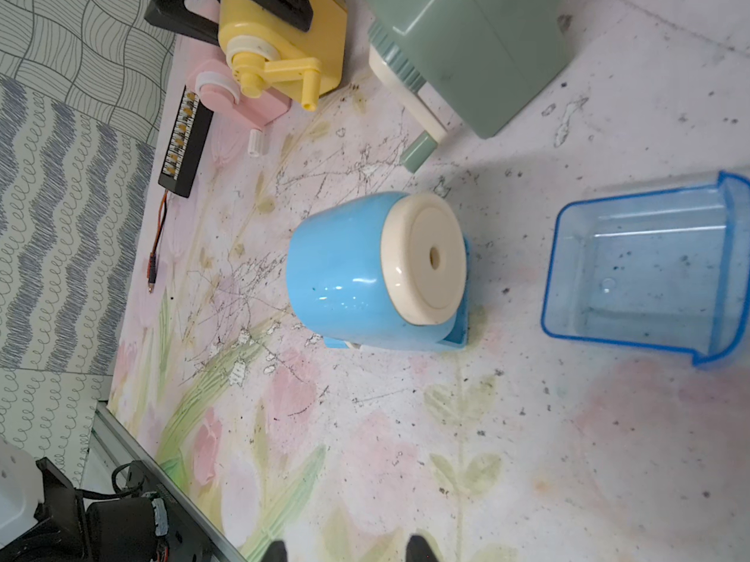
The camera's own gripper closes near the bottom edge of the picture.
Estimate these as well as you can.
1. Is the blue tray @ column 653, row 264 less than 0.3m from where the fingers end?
Yes
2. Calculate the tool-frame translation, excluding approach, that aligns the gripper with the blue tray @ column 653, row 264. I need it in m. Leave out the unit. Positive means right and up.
0.121, 0.040
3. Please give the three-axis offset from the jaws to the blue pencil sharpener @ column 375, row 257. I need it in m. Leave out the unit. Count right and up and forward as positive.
0.012, 0.045, 0.082
